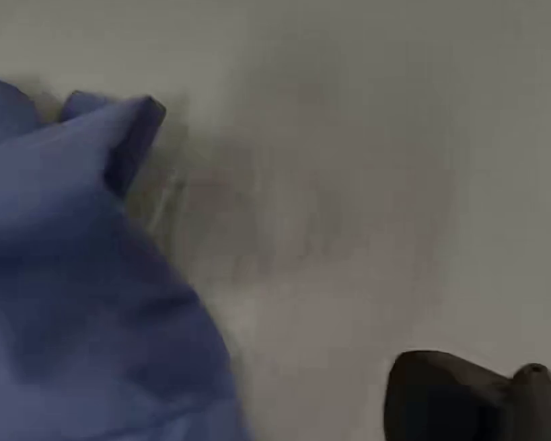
distance from camera to the spot at pixel (396, 311), in centimetres? Answer in a sentence.
The spot at pixel (396, 311) is at a depth of 15.2 centimetres.

Tell me the distance from the viewpoint to the spot at pixel (35, 245). In centimetres, please. Answer in a sentence.
The camera sees the spot at pixel (35, 245) at a depth of 10.9 centimetres.

How far from the camera would you say the spot at pixel (96, 107) is, in centimetres? Answer in a sentence.
Relative to the camera, the spot at pixel (96, 107) sits at a depth of 12.3 centimetres.

If I drew a straight line from the spot at pixel (477, 177) to the spot at pixel (283, 311), how long would it be, in centimetres? Answer in a sentence.
In the real scene, the spot at pixel (477, 177) and the spot at pixel (283, 311) are separated by 12.1 centimetres, point to point.

How far is the spot at pixel (269, 285) away from the spot at pixel (501, 189), in centimetres? Answer in a sentence.
Going straight from the spot at pixel (269, 285) to the spot at pixel (501, 189) covers 13.8 centimetres.

